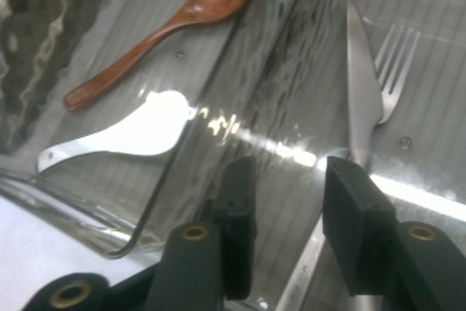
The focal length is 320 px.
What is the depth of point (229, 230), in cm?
7.4
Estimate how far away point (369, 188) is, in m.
0.08
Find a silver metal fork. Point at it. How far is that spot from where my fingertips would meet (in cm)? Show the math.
Where the fingertips would meet: at (287, 179), depth: about 11.2 cm
Silver metal fork: at (397, 52), depth: about 21.0 cm
Ahead = object depth - fingertip depth = 21.0 - 11.2 = 9.8 cm
Right of the fingertips: about 8.1 cm
Down from the fingertips: about -7.9 cm
Straight-line distance = sqrt(ahead^2 + right^2 + down^2) = sqrt(9.8^2 + 8.1^2 + (-7.9)^2) = 15.0 cm
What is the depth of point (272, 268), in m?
0.19
